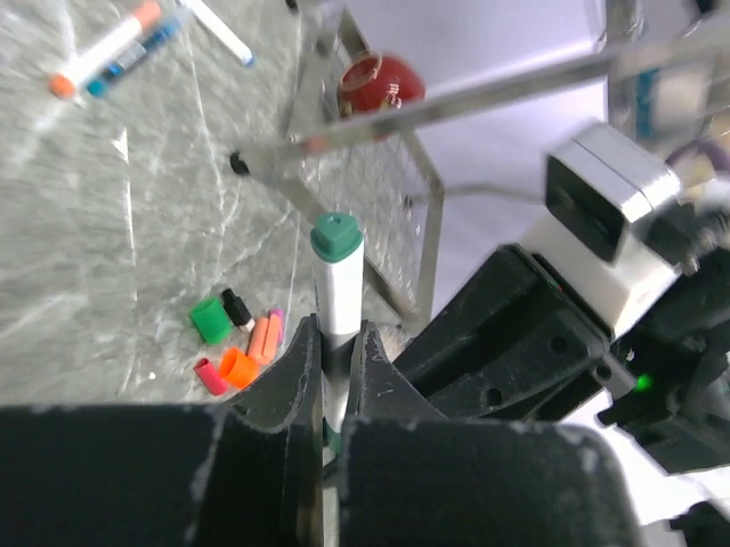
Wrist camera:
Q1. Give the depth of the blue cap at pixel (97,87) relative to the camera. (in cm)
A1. Approximately 28.8 centimeters.

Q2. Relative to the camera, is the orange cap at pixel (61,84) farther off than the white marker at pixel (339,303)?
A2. Yes.

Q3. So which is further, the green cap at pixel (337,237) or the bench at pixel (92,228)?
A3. The bench.

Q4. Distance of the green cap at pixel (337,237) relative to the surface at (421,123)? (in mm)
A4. Approximately 282 millimeters.

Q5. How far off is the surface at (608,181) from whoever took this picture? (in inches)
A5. Approximately 5.8 inches.

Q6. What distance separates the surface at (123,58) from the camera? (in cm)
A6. Approximately 30.7 centimeters.

